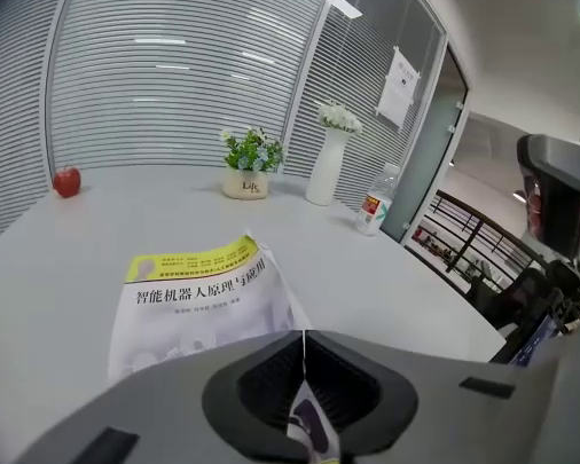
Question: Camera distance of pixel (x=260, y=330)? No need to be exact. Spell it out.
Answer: Fifteen centimetres

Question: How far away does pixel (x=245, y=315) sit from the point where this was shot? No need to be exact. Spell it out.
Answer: Sixteen centimetres

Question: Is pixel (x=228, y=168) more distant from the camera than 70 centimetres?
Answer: No

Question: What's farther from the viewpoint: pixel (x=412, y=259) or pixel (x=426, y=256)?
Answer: Pixel (x=426, y=256)

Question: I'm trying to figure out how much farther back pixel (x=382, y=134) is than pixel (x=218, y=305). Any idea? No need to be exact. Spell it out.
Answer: Eighty-eight centimetres

